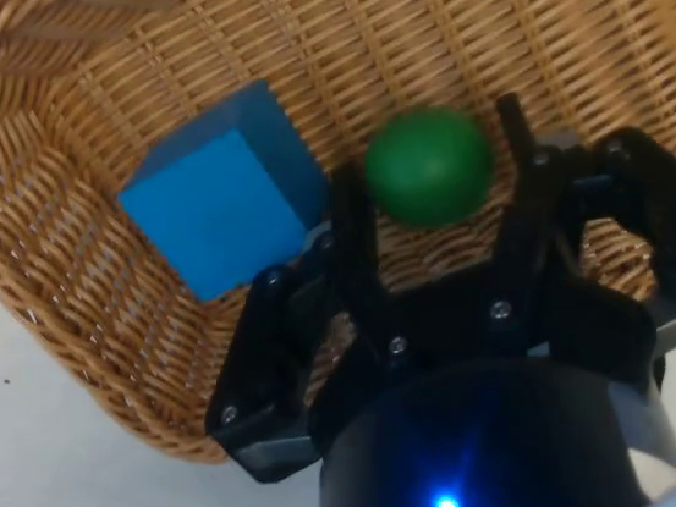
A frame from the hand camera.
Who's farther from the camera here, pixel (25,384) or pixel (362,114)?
pixel (25,384)
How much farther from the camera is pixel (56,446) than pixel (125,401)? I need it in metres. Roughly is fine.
roughly 0.11 m
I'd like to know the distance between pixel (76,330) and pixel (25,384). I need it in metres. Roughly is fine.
roughly 0.12 m
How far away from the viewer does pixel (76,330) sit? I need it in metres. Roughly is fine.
roughly 0.29 m
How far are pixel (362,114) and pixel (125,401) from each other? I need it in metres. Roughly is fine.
roughly 0.15 m
